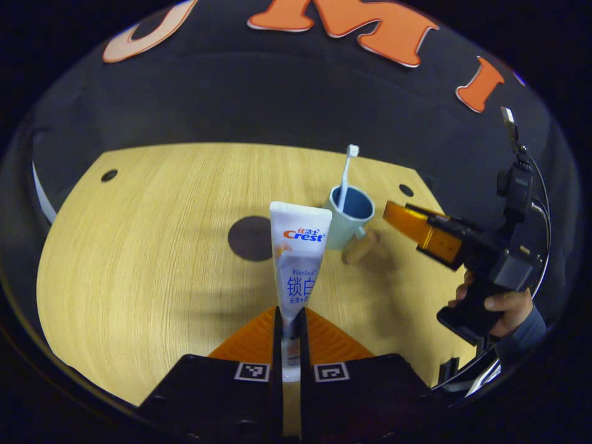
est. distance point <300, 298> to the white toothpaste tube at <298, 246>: 0.05 m
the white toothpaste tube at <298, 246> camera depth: 0.13 m
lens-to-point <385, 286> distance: 0.31 m
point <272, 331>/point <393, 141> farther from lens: point <393, 141>
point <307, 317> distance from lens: 0.13 m
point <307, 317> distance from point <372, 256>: 0.25 m
